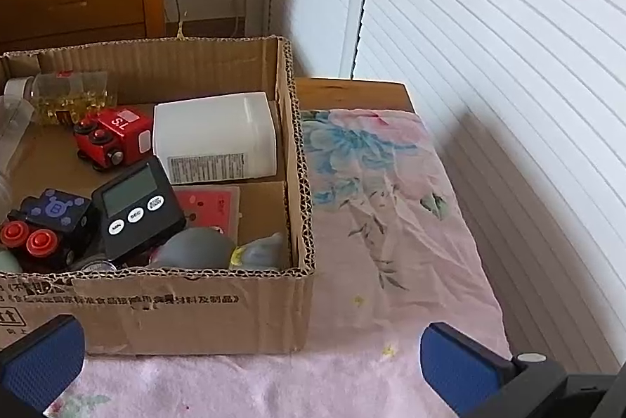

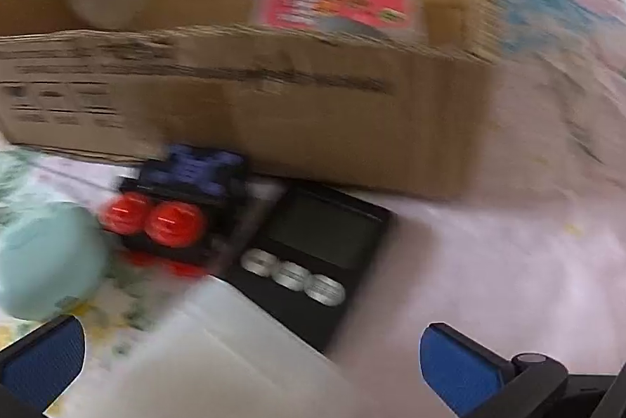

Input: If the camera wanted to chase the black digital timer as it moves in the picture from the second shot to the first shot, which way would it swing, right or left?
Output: Left
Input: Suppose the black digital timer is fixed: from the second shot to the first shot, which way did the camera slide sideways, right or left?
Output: Right
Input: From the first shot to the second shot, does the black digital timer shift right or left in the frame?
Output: Right
